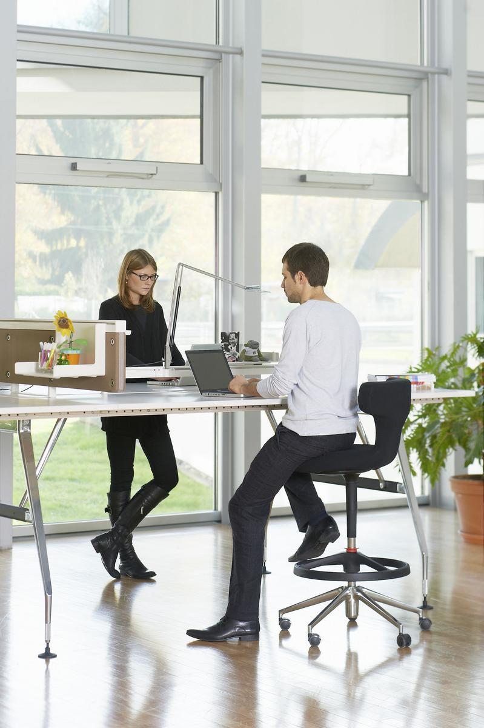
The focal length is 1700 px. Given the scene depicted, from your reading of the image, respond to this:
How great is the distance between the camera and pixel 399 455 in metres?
6.59

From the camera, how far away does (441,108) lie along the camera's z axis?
10833mm

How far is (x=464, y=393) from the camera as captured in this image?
22.6 ft

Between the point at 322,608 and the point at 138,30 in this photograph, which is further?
the point at 138,30

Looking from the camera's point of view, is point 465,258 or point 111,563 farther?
point 465,258

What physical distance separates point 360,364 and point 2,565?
133 inches

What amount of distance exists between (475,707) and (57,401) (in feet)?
6.21

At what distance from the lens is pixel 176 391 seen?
6752 millimetres

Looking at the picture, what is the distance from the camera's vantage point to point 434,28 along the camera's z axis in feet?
35.5

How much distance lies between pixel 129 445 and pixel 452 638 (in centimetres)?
204

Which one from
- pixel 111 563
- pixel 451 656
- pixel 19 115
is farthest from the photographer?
pixel 19 115

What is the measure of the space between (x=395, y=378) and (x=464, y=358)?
3420mm

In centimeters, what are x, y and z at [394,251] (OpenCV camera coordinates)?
(97, -72, 1087)

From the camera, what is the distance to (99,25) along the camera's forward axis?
945 cm

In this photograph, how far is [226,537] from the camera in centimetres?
922

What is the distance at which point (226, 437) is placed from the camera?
393 inches

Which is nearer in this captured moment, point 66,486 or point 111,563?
point 111,563

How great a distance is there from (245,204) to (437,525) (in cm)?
215

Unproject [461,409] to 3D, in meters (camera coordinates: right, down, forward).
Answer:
(1.20, 0.25, 9.32)

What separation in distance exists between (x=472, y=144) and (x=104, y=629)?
580cm

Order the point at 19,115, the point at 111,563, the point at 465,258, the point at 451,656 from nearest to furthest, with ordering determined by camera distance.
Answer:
the point at 451,656 → the point at 111,563 → the point at 19,115 → the point at 465,258

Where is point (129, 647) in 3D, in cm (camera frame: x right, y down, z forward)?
(-39, 98, 592)

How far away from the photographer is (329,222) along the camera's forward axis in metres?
10.6
